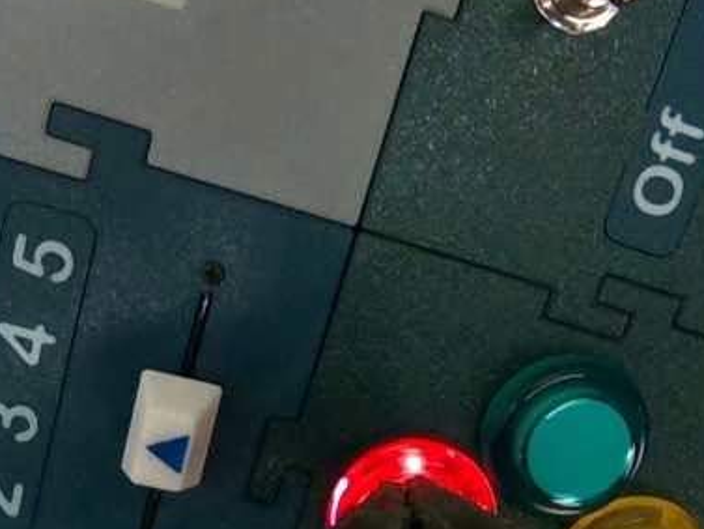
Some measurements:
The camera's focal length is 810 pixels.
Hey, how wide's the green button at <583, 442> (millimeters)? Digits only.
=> 20
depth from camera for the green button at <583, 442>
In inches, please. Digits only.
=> 5.9
